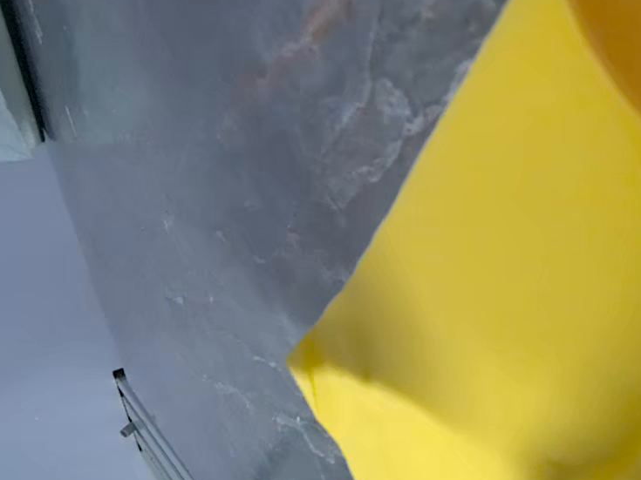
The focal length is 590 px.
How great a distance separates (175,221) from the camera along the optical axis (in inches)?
10.44

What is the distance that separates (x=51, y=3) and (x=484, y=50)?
12.63 inches

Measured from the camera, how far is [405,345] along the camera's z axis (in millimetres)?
118

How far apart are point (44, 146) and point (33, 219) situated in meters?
0.059

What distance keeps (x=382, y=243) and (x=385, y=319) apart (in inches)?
0.64

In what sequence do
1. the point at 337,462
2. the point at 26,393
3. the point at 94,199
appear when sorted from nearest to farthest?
the point at 337,462, the point at 94,199, the point at 26,393

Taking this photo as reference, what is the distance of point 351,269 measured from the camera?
13.7cm

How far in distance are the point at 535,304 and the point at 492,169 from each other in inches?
0.77

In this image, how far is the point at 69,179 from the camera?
50.6 centimetres

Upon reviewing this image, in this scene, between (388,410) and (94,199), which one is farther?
(94,199)

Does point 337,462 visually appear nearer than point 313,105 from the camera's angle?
No

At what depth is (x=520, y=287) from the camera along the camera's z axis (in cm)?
8.3

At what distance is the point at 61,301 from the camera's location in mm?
625

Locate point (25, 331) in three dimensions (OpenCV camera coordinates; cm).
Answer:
(-23.4, 7.6, 62.5)

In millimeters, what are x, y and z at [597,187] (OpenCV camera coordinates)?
(33, -6, 66)

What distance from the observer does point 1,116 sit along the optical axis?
48.4 cm

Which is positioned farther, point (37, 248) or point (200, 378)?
point (37, 248)

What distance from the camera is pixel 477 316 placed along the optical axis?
0.094m

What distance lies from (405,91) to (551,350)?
0.152 feet

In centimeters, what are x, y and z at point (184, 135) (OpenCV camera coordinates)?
(-3.9, -3.1, 22.0)

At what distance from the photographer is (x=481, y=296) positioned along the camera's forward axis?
0.301 ft

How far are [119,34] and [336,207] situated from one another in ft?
0.496

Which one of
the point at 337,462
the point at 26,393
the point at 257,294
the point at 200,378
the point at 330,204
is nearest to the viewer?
the point at 330,204
